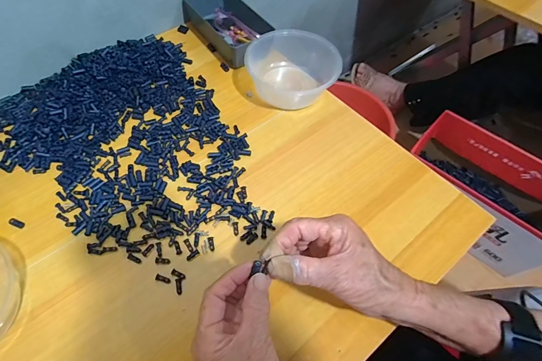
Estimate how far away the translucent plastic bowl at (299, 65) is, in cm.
51.4
